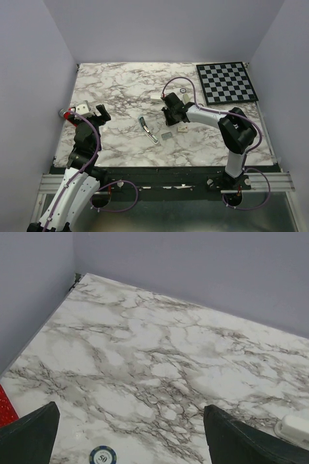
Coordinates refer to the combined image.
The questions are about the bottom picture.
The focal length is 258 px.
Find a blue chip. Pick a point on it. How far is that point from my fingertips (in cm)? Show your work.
Where the fingertips would meet: pixel (130, 411), depth ~ 14.9 cm
Blue chip: pixel (102, 459), depth ~ 37.7 cm
Forward = object depth - fingertip depth = 37.7 - 14.9 = 22.8 cm
Right of the fingertips ~ -5.0 cm
Down from the fingertips ~ 9.8 cm
Straight-line distance = sqrt(forward**2 + right**2 + down**2) = sqrt(22.8**2 + (-5.0)**2 + 9.8**2) = 25.3 cm
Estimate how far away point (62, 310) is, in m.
0.567
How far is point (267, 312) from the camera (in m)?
0.638
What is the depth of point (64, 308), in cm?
57.3
